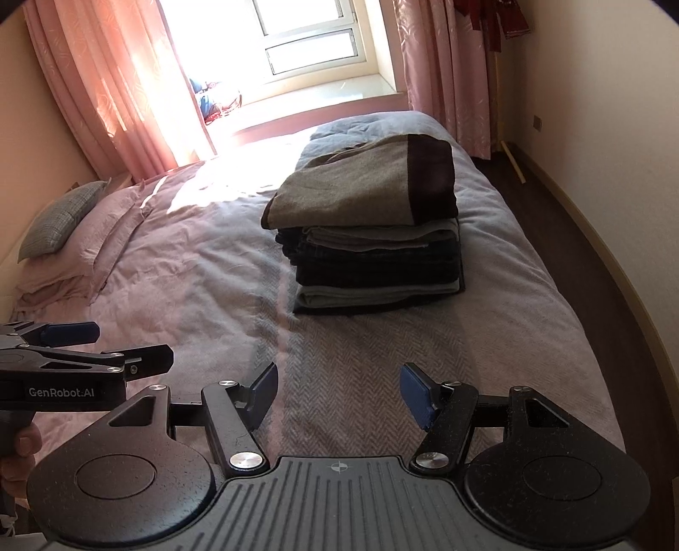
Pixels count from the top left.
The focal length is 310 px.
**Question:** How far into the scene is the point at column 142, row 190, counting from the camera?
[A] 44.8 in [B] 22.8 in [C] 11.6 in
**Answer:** [A]

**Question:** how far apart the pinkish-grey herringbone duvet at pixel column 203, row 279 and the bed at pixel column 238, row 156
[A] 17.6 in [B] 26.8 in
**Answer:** [B]

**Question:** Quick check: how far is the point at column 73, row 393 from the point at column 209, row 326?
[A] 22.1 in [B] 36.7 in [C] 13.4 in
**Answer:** [A]

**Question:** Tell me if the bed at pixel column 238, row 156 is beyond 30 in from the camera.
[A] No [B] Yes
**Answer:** [B]

